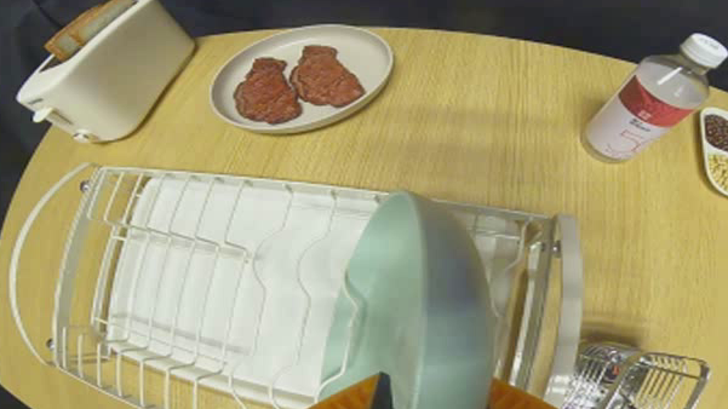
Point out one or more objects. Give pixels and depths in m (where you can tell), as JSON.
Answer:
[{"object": "single white wire dish rack", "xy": [178, 278]}, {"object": "round wooden worktop", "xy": [505, 121], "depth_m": 0.351}]

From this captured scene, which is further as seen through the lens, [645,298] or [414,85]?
[414,85]

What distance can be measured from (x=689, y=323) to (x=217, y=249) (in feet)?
1.534

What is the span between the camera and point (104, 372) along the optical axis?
319 mm

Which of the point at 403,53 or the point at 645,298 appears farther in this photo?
the point at 403,53

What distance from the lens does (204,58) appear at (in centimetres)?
45.6

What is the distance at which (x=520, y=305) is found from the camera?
285mm

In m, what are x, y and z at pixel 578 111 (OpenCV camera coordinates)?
(0.220, -0.108, 0.344)

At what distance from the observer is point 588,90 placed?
1.166 feet

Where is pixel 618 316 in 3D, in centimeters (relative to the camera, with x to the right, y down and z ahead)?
(22.6, 9.3, 27.0)

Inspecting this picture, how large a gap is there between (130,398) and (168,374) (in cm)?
6.7

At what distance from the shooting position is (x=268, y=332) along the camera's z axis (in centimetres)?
30.5

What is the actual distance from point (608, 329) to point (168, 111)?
55.1 cm

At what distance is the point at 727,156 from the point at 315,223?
48.8 centimetres

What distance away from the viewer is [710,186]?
0.290 metres

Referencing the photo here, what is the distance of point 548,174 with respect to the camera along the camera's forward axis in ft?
1.068

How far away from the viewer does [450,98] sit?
36.7cm
